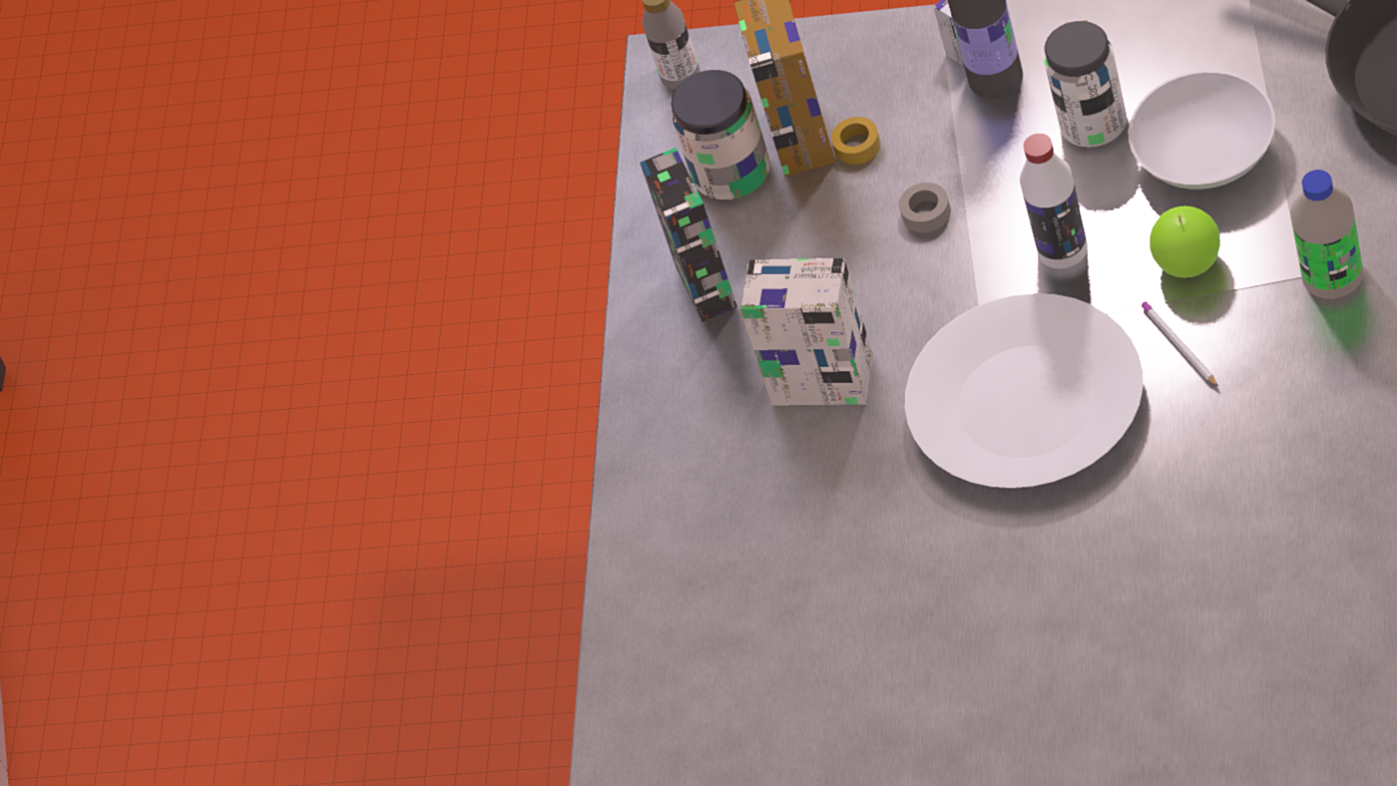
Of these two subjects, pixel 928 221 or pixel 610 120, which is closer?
pixel 928 221

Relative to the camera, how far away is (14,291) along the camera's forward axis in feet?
20.62

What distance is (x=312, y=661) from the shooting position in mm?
5828

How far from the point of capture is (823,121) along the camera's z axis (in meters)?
5.14

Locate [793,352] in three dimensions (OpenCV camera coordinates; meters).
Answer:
(0.097, -0.041, 4.916)

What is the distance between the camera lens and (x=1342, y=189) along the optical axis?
5012 millimetres

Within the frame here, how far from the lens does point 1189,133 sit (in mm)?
5092

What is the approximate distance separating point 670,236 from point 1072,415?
461 millimetres

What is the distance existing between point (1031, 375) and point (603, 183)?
1347 millimetres

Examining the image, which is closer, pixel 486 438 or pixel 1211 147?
pixel 1211 147

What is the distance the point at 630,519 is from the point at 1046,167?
55.6 centimetres

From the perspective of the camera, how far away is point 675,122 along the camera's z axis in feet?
16.77

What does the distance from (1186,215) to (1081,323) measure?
154 mm

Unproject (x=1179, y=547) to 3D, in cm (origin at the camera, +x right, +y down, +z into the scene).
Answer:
(47.7, 15.3, 478.7)

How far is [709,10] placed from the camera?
632.5 cm

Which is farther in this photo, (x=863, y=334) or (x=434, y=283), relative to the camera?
(x=434, y=283)

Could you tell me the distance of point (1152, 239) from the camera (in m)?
4.96
